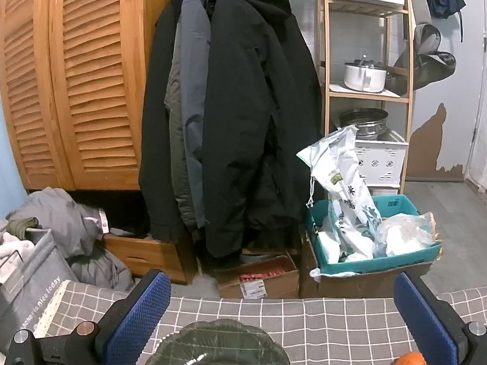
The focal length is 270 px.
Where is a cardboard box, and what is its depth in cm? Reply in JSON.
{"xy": [283, 285], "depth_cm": 83.6}
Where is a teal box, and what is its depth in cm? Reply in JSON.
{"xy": [390, 206], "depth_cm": 86.1}
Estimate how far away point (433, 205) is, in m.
1.49
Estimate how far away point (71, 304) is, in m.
0.43
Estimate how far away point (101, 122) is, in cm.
65.8
